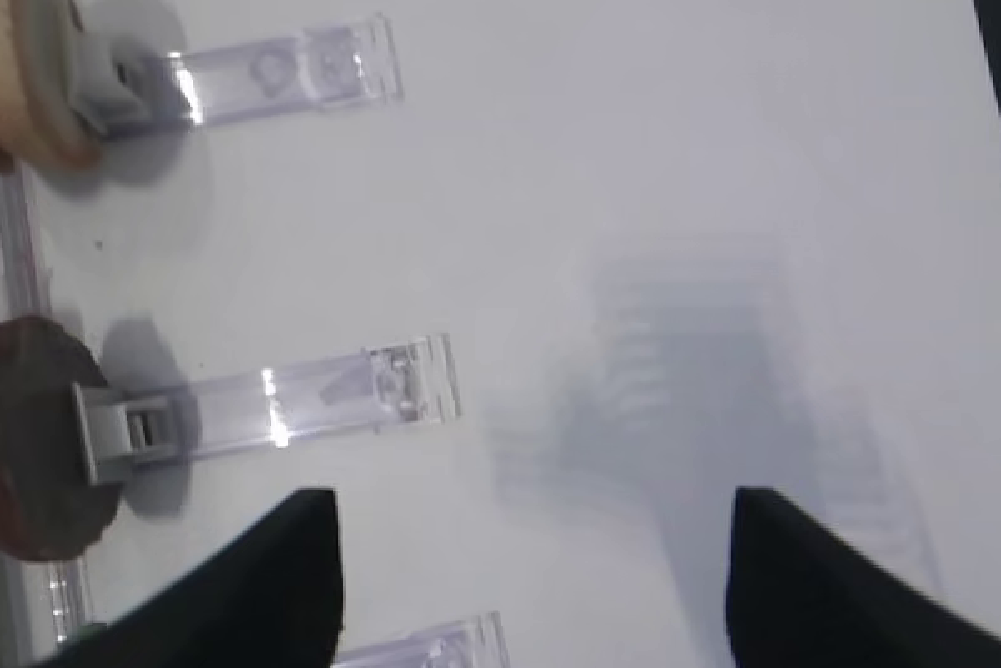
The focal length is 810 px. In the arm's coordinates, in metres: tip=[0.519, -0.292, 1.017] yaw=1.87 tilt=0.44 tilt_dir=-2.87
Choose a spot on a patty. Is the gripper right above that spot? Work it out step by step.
Patty: at (34, 440)
Spot straight below the gripper: (525, 465)
Offset right in the image ~ -0.166 m
Offset up in the image ~ 0.011 m
Image right, in the arm's axes = (cos(yaw), sin(yaw)) = (cos(1.87), sin(1.87)) = (-0.295, 0.956)
Image up, in the arm's axes = (-sin(yaw), cos(yaw)) = (-0.956, -0.295)
Move = offset right * image right + offset up * image up = -0.166 * (-0.295, 0.956) + 0.011 * (-0.956, -0.295) = (0.038, -0.162) m
Target = tip + move = (0.519, -0.292) + (0.038, -0.162) = (0.557, -0.454) m
Length of the move = sqrt(0.038**2 + (-0.162)**2) = 0.166 m
Lined up (within 0.02 m)? 0.166 >= 0.02, so no
